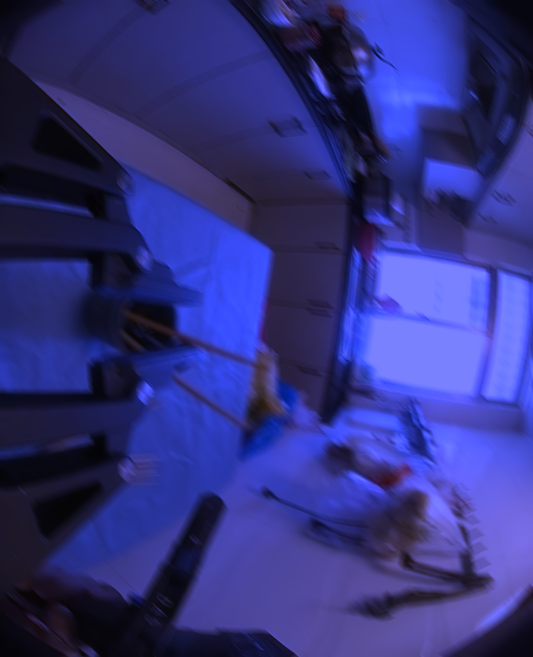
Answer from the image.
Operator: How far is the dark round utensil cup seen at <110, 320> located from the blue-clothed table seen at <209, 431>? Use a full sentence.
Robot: In the real scene, the dark round utensil cup seen at <110, 320> and the blue-clothed table seen at <209, 431> are separated by 41.2 cm, point to point.
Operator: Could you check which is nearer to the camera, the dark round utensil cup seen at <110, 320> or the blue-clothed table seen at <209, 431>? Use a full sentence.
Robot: Weighing the dark round utensil cup seen at <110, 320> against the blue-clothed table seen at <209, 431> for camera distance, the nearer is the dark round utensil cup.
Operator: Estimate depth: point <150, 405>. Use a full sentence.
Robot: The image puts point <150, 405> at a depth of 38.1 cm.
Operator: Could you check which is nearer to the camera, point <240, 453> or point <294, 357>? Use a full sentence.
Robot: Out of point <240, 453> and point <294, 357>, closest to the camera is point <240, 453>.
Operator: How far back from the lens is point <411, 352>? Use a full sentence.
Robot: The camera is separated from point <411, 352> by 179.2 cm.
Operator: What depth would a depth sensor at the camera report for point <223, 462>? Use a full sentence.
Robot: The z-distance from the camera to point <223, 462> is 62.5 cm.
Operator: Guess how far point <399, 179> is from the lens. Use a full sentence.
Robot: From where the picture was taken, point <399, 179> is about 165.8 cm away.
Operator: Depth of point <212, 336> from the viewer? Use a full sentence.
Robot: The range from the camera to point <212, 336> is 50.4 cm.
